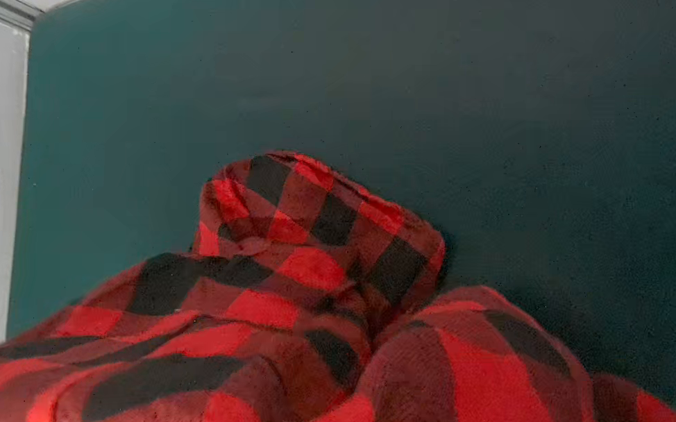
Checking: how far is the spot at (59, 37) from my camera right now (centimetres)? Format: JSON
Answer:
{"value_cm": 64.2}
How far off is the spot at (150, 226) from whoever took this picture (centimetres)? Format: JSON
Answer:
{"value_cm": 51.1}
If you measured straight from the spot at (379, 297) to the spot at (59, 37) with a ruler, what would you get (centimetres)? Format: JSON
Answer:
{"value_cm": 60.2}
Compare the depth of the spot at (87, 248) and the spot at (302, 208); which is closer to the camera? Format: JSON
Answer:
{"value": "spot at (302, 208)"}
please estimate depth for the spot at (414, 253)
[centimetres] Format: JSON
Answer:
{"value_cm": 35.7}
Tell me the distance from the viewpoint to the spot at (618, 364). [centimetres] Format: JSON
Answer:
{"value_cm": 31.3}
